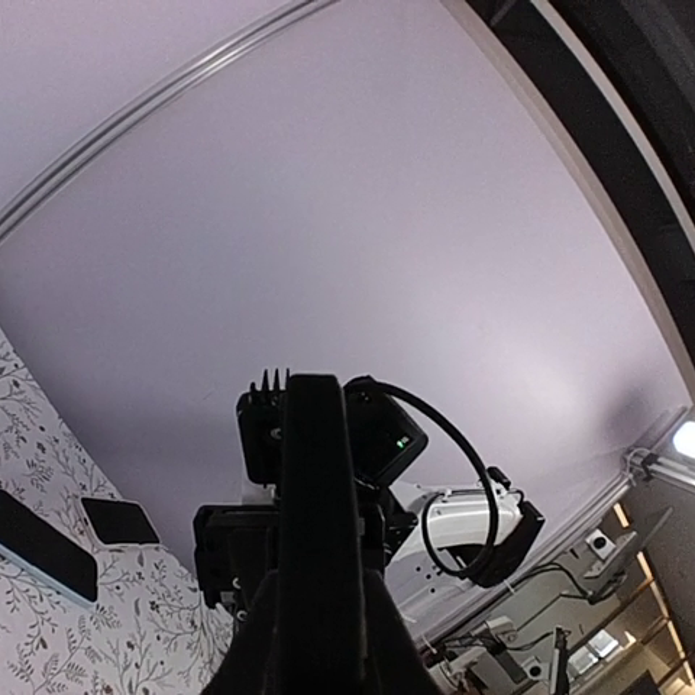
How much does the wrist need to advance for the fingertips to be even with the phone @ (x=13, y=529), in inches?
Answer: Approx. 8.5 inches
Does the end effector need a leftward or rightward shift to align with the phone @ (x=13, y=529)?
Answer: Left
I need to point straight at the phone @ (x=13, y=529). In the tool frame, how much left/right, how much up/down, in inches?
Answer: 11.9 inches left, then 9.8 inches down
